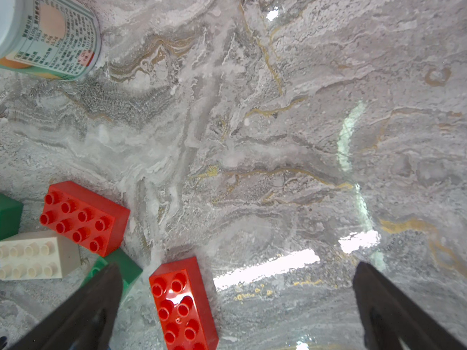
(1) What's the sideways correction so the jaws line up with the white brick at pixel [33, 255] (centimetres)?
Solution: I'd say 16.5 cm left.
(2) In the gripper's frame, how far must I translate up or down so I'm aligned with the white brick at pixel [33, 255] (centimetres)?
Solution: The gripper should go 7.7 cm down.
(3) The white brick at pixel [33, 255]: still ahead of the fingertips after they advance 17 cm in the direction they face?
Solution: no
